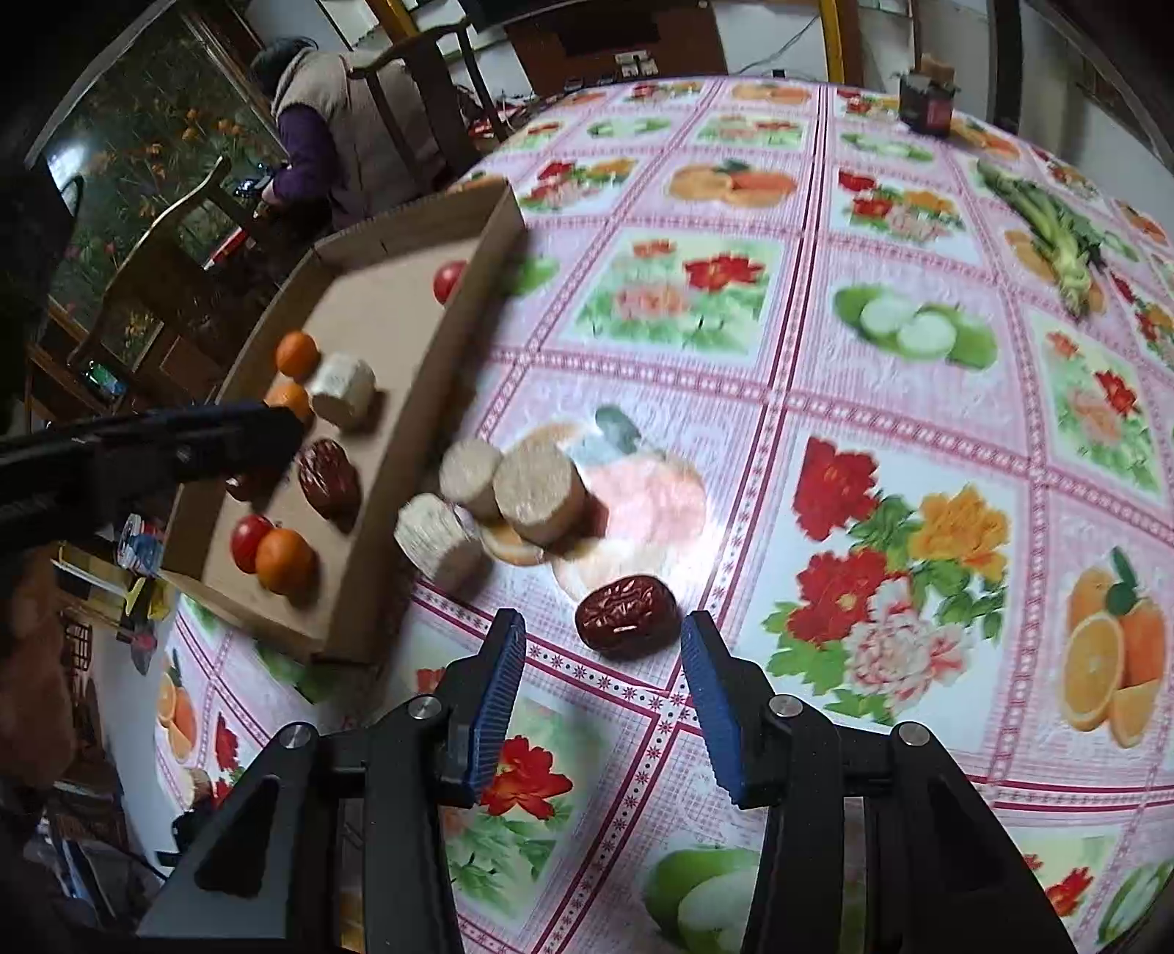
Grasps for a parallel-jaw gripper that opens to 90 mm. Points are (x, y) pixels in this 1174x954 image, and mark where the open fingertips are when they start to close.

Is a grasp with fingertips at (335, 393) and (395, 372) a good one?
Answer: Yes

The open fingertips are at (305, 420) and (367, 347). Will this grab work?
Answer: No

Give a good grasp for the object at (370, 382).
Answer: [[321, 443], [390, 362]]

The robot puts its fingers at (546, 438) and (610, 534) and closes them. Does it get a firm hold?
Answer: Yes

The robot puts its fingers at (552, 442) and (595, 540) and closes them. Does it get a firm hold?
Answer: Yes

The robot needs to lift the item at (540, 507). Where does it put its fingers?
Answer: [[536, 425], [564, 594]]

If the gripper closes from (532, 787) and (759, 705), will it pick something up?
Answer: No

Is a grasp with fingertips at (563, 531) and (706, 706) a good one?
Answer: No

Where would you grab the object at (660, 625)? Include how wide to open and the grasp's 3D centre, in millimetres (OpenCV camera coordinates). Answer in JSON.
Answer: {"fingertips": [[622, 556], [641, 677]], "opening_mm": 43, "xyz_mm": [11, 37, 147]}

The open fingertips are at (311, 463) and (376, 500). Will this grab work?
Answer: Yes

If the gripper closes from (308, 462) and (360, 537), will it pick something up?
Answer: Yes

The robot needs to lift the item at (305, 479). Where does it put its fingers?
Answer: [[307, 512], [369, 456]]

